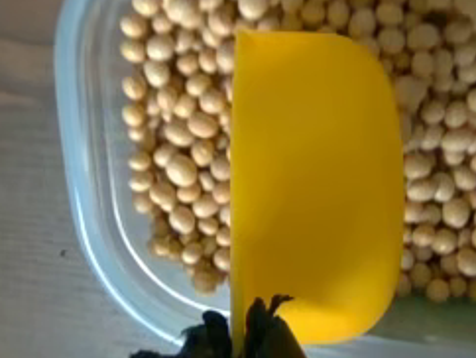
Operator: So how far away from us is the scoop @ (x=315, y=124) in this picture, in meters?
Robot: Roughly 0.119 m
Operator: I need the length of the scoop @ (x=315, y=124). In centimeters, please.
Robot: Roughly 5.9 cm
